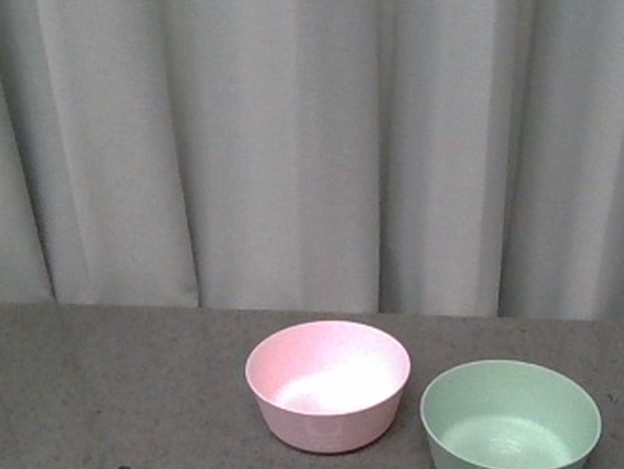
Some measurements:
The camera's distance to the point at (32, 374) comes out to 627 mm.
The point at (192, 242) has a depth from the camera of 710 mm.
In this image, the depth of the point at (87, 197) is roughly 668 mm.
